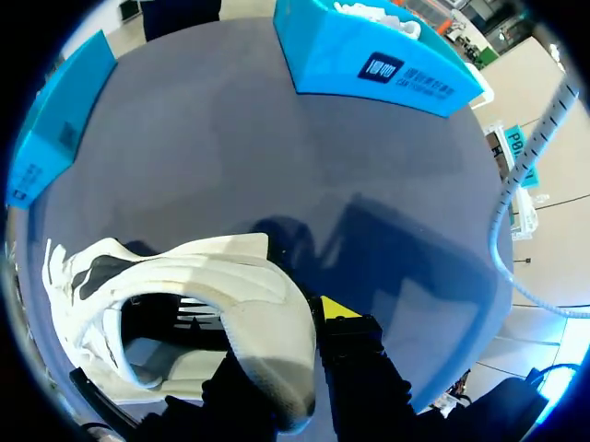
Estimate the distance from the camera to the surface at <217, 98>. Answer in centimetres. Approx. 19.9 centimeters
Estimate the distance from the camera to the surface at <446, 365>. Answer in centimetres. Approx. 24.3 centimeters
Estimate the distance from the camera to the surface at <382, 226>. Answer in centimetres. Approx. 23.1 centimeters
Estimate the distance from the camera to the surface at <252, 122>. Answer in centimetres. Approx. 20.7 centimeters
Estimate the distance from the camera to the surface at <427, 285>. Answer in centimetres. Approx. 24.1 centimeters
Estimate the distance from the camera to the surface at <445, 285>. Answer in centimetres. Approx. 25.2 centimeters
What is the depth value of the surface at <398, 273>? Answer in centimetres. Approx. 23.0 centimeters
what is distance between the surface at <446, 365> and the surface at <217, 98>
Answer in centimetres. Approx. 61.7 centimeters
